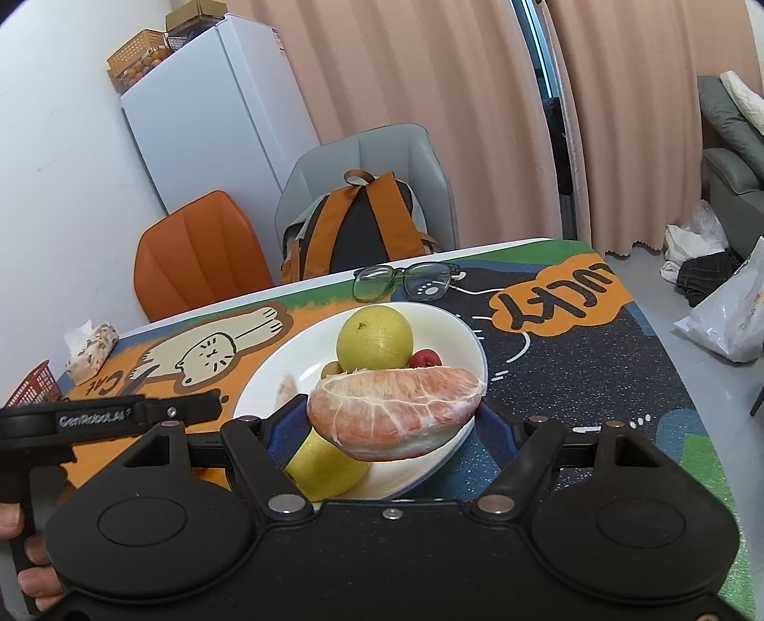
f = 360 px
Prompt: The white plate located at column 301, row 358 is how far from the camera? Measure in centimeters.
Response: about 32.7 cm

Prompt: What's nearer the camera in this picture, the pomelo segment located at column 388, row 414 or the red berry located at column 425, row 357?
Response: the pomelo segment

